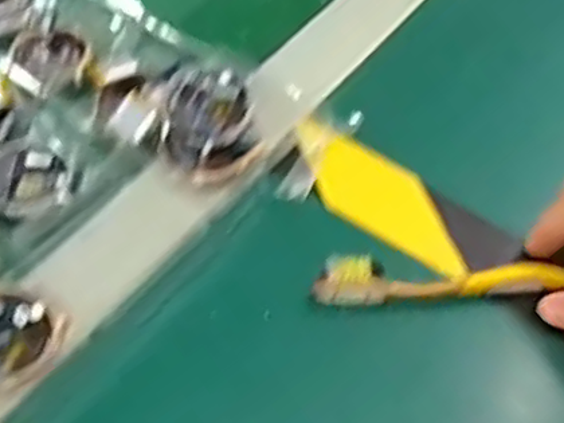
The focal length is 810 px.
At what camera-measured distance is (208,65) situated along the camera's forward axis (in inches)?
15.89

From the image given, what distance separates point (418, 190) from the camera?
0.389m

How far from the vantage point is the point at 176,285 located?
358mm

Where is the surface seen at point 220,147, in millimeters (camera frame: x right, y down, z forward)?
(-29, -30, 383)

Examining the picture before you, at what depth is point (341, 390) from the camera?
0.360m

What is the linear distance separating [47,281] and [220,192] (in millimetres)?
87

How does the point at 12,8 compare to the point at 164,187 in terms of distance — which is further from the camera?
the point at 12,8

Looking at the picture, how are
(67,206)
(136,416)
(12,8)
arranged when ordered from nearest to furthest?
1. (136,416)
2. (67,206)
3. (12,8)

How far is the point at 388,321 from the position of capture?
0.364 meters

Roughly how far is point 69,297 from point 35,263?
0.89 inches

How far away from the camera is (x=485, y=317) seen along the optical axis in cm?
35.6

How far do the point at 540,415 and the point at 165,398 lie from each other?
0.157 m

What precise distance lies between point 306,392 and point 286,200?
0.087 m

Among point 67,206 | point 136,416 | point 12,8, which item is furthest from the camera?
point 12,8

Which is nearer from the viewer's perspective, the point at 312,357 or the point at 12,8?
the point at 312,357

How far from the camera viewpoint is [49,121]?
0.423 meters

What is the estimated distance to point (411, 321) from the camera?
363 millimetres

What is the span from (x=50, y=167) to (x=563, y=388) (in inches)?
9.89

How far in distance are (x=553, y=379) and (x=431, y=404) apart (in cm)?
5.2

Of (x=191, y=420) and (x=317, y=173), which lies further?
(x=317, y=173)

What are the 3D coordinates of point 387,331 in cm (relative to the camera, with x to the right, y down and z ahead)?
(4.7, 5.3, 36.4)

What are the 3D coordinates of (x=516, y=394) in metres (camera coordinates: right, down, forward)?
(0.099, 0.077, 0.350)

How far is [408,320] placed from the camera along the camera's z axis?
36.3 cm
